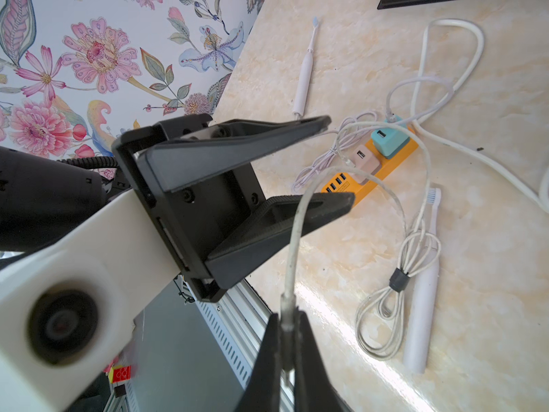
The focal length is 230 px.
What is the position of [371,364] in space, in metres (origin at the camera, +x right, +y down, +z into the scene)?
(0.135, 0.203, 0.317)

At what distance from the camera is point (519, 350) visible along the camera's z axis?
230 millimetres

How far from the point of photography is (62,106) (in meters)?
0.57

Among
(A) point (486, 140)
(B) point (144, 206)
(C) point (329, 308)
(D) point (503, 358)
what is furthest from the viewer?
(C) point (329, 308)

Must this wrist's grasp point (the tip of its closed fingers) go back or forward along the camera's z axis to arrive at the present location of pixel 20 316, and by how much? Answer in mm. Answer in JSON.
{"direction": "back", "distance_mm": 30}

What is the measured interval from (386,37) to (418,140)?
22.0 cm

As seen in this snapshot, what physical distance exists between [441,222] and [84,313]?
1.162 ft

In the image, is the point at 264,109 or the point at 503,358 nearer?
the point at 503,358

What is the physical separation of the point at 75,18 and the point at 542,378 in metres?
0.94

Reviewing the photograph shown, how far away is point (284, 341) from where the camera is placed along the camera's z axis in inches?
3.40

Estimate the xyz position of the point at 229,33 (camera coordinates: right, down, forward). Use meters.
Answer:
(-0.143, -0.511, 0.723)

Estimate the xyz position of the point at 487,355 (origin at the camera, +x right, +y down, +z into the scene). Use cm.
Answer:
(23.4, 15.3, 24.5)

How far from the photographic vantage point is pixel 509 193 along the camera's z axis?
0.836 feet

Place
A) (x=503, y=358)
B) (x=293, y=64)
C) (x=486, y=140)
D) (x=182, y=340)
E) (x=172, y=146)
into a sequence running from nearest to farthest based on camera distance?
(x=172, y=146) → (x=503, y=358) → (x=486, y=140) → (x=293, y=64) → (x=182, y=340)

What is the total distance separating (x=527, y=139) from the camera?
253 millimetres

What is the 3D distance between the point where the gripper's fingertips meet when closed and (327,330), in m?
0.31

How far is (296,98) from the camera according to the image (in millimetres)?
486

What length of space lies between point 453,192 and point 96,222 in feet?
1.20

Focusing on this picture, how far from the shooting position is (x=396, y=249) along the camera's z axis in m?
0.32

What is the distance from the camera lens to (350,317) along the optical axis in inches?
13.66

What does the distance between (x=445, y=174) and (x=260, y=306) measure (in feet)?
1.24

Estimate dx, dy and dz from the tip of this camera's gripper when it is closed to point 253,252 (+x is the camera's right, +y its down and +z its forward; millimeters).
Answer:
(-16, -25, 22)

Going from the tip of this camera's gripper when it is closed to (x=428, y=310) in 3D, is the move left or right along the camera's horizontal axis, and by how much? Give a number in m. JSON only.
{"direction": "right", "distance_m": 0.184}

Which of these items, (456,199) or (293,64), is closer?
(456,199)

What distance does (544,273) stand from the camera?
227 mm

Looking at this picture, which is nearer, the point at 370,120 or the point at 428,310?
the point at 428,310

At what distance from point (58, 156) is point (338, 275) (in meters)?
0.73
